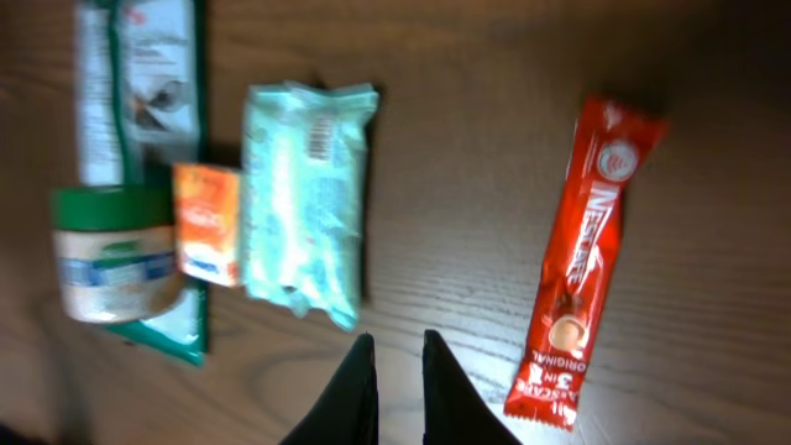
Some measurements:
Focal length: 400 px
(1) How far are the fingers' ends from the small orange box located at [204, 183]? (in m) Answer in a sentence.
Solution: I estimate 0.201 m.
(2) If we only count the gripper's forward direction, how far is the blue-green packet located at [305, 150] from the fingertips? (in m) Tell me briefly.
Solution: Looks like 0.143 m.
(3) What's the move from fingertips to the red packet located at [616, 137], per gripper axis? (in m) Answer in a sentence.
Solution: I'd say 0.090 m to the right, 0.035 m up and 0.090 m forward.
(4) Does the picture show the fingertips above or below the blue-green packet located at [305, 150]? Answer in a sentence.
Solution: The fingertips appear below the blue-green packet located at [305, 150] in the picture.
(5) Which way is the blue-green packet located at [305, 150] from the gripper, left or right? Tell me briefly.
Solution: Left, as far as I can tell.
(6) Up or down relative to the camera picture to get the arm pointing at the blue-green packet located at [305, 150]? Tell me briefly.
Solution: Up, in the image.
